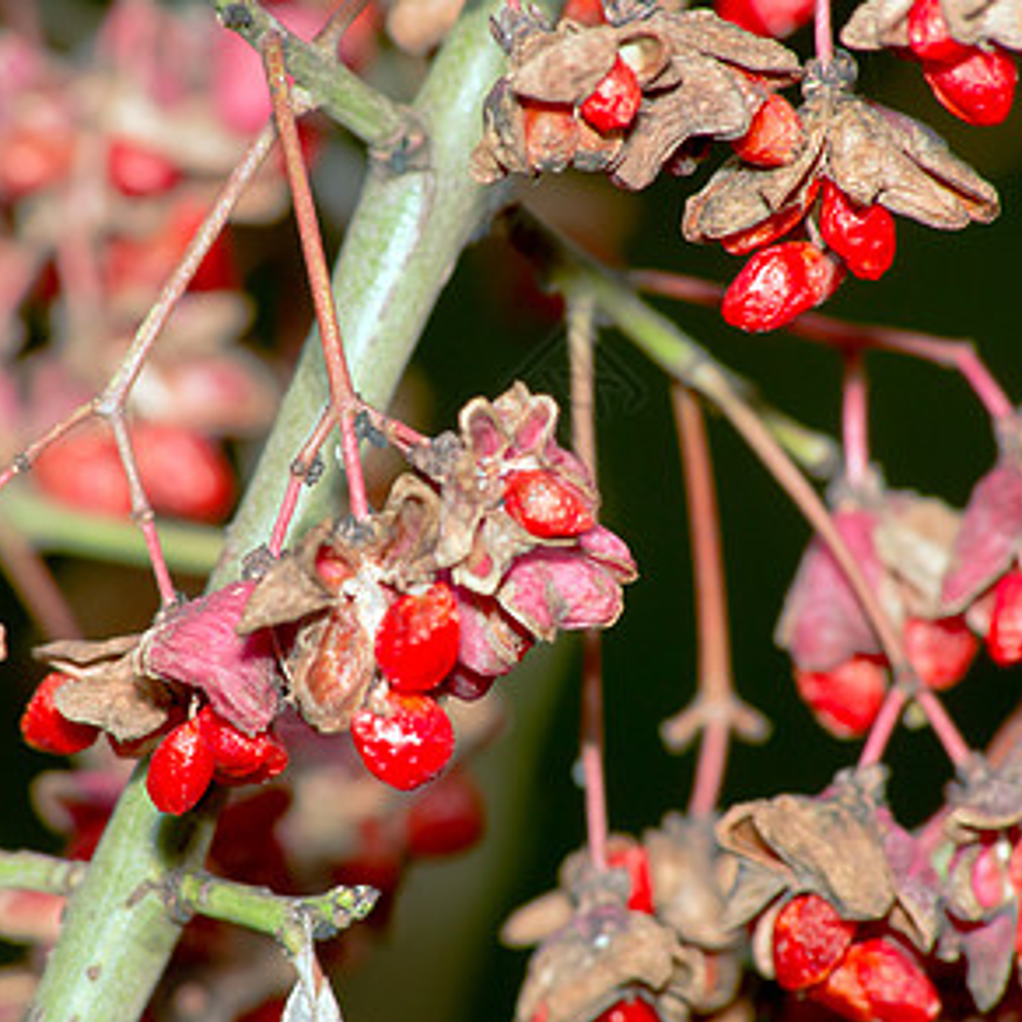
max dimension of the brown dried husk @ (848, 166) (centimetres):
1.5
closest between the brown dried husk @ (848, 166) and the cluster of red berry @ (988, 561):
brown dried husk
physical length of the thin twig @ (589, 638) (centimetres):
3.1
